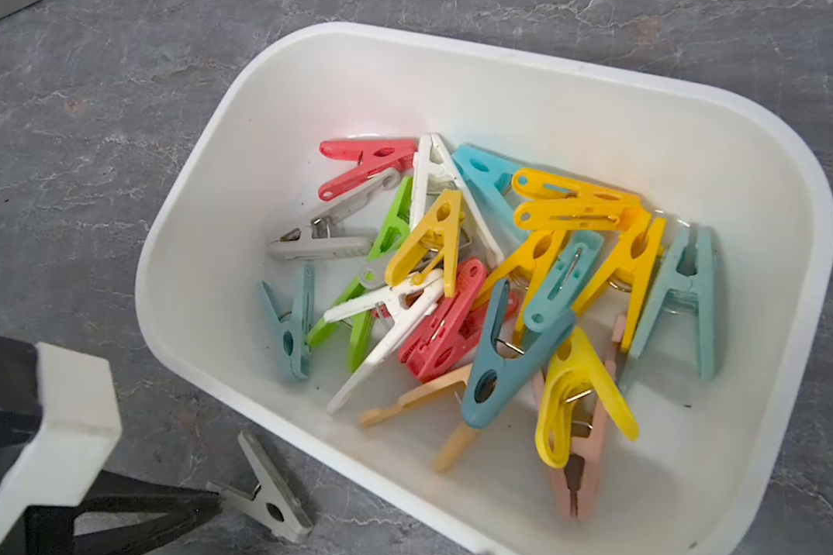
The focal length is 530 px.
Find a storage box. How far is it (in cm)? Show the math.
Pixel: (663, 137)
Endpoints: (212, 117), (787, 420)
Apparent span = sqrt((787 - 212)^2 + (420 - 117)^2) = 650 px
True span ≈ 24.4 cm
Distance from the camera = focal length * true span / apparent span = 530 * 24.4 / 650 = 19.9 cm
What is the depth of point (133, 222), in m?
0.339
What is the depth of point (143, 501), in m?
0.216
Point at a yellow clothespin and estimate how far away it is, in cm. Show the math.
Pixel: (575, 370)
Endpoints: (538, 418), (613, 379)
Apparent span = sqrt((613 - 538)^2 + (418 - 379)^2) = 85 px
True span ≈ 3.0 cm
Distance from the camera = focal length * true span / apparent span = 530 * 3.0 / 85 = 18.7 cm
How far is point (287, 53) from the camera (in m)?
0.247
